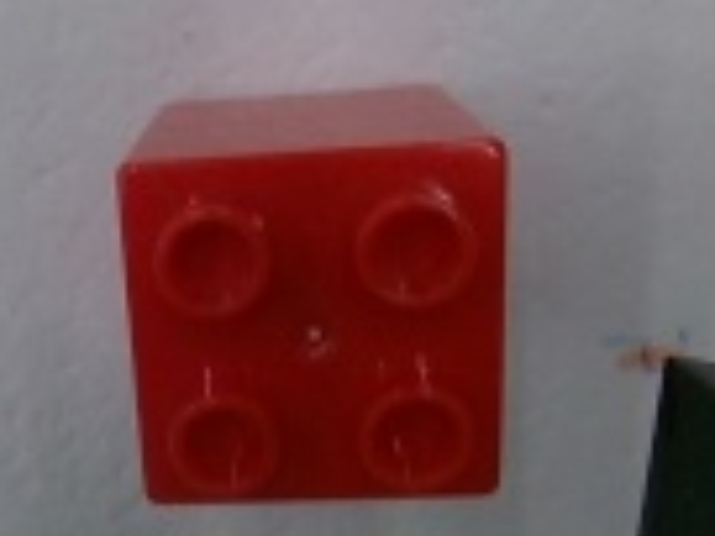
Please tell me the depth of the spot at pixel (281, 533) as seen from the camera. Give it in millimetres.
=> The depth is 148 mm.
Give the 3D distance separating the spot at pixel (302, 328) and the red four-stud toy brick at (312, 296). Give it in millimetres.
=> Estimated: 3 mm.
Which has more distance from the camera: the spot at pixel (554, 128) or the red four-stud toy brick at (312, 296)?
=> I think the spot at pixel (554, 128).
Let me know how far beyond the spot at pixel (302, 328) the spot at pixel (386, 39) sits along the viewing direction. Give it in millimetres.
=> 26 mm behind.
